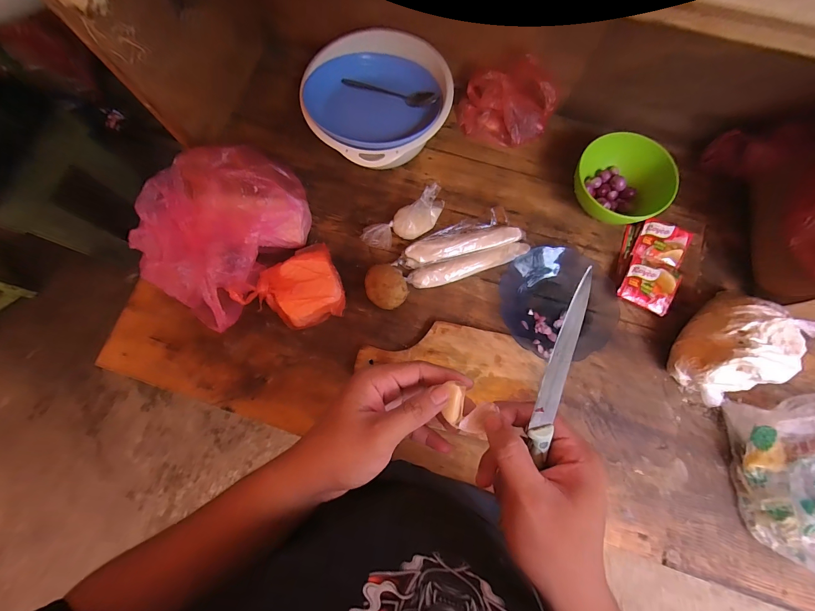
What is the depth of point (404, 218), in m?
0.557
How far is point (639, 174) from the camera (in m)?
0.540
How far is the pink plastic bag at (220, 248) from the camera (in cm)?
56.6
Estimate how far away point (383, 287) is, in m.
0.535
